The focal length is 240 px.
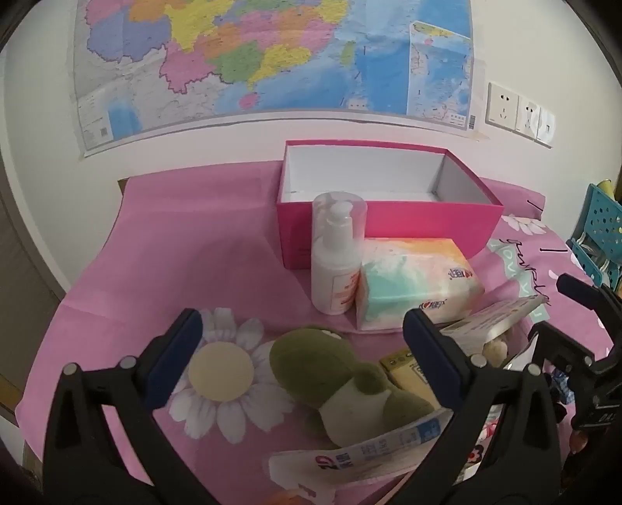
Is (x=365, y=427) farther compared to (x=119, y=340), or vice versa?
(x=119, y=340)

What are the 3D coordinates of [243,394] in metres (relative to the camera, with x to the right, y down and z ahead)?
(-0.048, 0.125, 0.167)

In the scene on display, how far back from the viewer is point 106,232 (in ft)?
1.852

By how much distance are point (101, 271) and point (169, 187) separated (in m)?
0.219

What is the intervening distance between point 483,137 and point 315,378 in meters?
0.504

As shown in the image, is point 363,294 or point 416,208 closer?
point 363,294

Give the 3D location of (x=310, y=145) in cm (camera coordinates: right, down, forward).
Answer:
(1.3, -15.3, 34.7)

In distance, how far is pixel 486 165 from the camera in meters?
0.371

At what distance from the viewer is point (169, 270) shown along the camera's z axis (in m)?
0.281

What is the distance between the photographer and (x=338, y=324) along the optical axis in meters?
0.220

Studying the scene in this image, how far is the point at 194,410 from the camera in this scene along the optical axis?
150 mm

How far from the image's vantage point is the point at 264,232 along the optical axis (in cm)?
34.2

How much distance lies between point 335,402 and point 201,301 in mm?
181

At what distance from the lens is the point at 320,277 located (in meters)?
0.206

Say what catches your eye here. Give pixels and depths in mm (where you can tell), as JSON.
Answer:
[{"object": "white pump bottle", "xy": [336, 268], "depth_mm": 192}, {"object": "green plush toy", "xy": [334, 377], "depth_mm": 132}, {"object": "printed packet", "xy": [357, 454]}, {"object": "open pink box", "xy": [388, 229], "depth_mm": 238}]

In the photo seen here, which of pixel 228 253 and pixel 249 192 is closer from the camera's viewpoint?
pixel 228 253

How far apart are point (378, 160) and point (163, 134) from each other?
0.416 m

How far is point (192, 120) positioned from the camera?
37.4 cm
